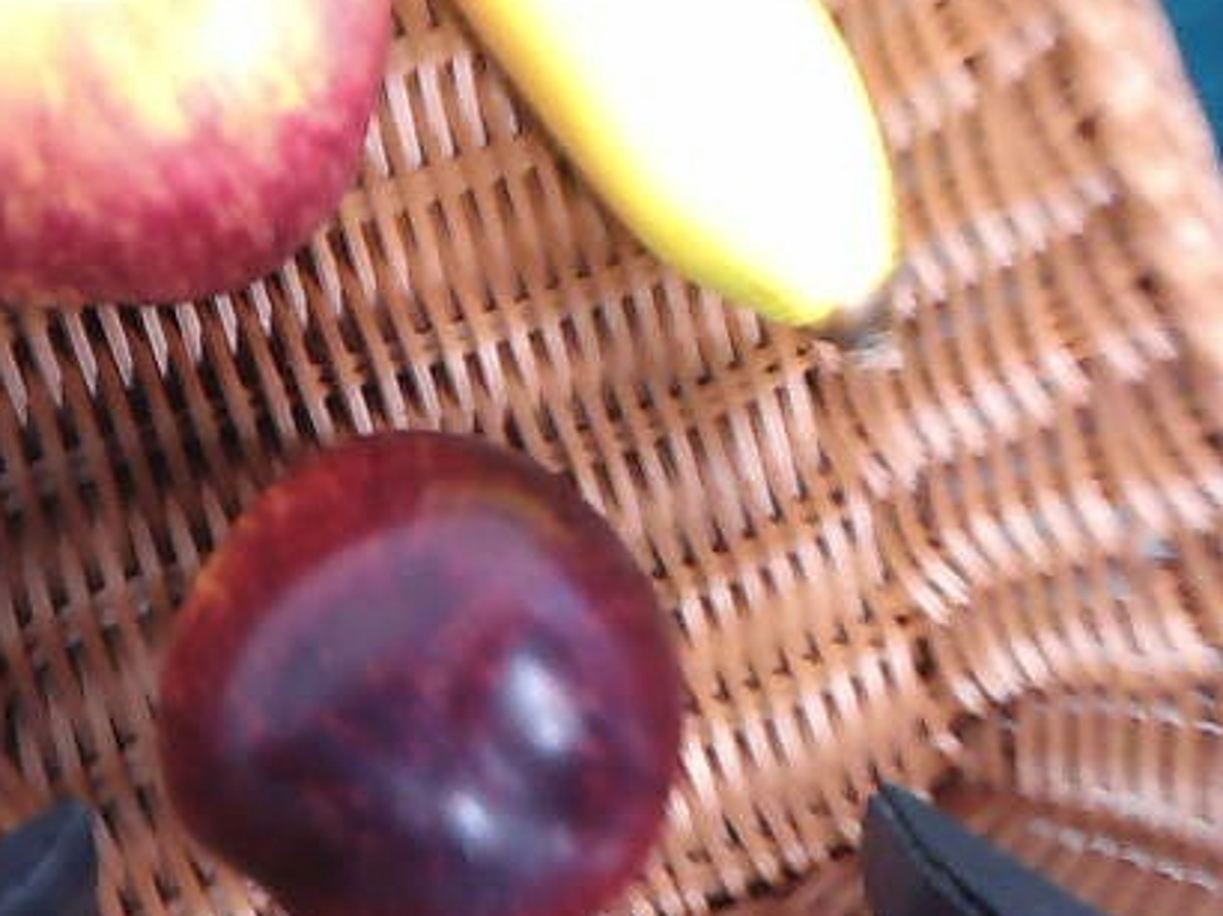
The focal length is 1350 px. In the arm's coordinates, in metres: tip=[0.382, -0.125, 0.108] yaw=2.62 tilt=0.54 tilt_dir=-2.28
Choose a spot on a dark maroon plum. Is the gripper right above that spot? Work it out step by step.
Dark maroon plum: pixel (425, 684)
Where the gripper would land: (479, 822)
Gap right in the image ≈ -0.006 m
Gap up in the image ≈ 0.013 m
Image right, in the arm's axes = (cos(yaw), sin(yaw)) = (cos(2.62), sin(2.62)) = (-0.867, 0.498)
Image up, in the arm's axes = (-sin(yaw), cos(yaw)) = (-0.498, -0.867)
Move = gap right × image right + gap up × image up = -0.006 × (-0.867, 0.498) + 0.013 × (-0.498, -0.867) = (-0.001, -0.014) m
New position = tip + move = (0.382, -0.125) + (-0.001, -0.014) = (0.381, -0.139) m
Length of the move = √((-0.001)² + (-0.014)²) = 0.014 m
Lined up (within 0.02 m)? 0.014 < 0.02, so yes
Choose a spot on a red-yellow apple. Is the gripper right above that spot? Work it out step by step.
Red-yellow apple: pixel (76, 25)
Where the gripper would land: (479, 822)
Gap right in the image ≈ -0.040 m
Gap up in the image ≈ 0.076 m
Image right, in the arm's axes = (cos(yaw), sin(yaw)) = (cos(2.62), sin(2.62)) = (-0.867, 0.498)
Image up, in the arm's axes = (-sin(yaw), cos(yaw)) = (-0.498, -0.867)
Move = gap right × image right + gap up × image up = -0.040 × (-0.867, 0.498) + 0.076 × (-0.498, -0.867) = (-0.003, -0.086) m
New position = tip + move = (0.382, -0.125) + (-0.003, -0.086) = (0.379, -0.211) m
Length of the move = √((-0.003)² + (-0.086)²) = 0.086 m
Lined up (within 0.02 m)? 0.086 ≥ 0.02, so no
